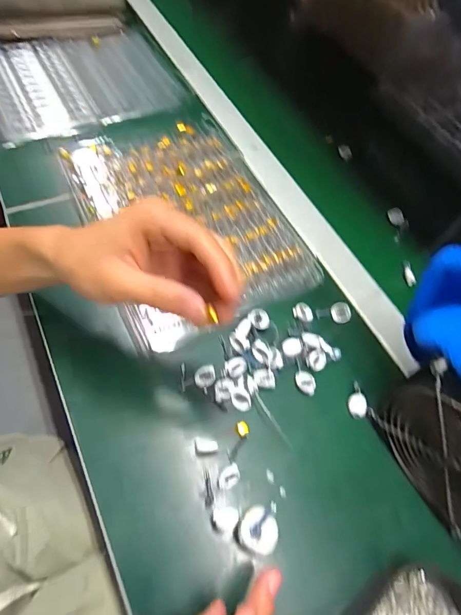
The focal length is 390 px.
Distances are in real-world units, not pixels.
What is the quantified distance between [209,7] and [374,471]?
951mm

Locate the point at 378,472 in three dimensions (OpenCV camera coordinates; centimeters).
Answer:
(12.7, 14.2, 33.6)

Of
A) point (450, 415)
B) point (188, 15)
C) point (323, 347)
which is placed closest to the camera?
point (450, 415)

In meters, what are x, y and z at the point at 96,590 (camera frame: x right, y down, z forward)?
(-0.139, 0.293, 0.406)

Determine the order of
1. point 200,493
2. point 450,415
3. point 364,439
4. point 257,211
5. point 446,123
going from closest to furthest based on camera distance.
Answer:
1. point 450,415
2. point 200,493
3. point 364,439
4. point 257,211
5. point 446,123

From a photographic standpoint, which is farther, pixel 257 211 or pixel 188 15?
pixel 188 15

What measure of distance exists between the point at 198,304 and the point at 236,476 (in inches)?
6.19

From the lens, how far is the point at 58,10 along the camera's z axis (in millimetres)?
634

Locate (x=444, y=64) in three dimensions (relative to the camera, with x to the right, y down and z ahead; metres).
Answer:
(0.319, -0.361, 0.582)

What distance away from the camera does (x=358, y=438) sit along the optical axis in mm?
345

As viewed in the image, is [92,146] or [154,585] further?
[92,146]

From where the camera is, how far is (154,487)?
1.031ft

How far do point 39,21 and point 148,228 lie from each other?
0.67 metres

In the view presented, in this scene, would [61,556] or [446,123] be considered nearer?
[61,556]

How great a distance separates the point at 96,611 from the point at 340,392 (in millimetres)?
331

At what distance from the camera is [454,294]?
0.908ft

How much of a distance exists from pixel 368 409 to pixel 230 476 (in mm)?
137

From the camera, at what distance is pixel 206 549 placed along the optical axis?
0.29 m

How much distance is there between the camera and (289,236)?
1.385 feet

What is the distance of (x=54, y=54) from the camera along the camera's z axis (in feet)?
1.81

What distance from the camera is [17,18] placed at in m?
0.66

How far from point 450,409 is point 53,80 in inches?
23.58

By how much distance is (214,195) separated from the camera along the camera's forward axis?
0.45 meters
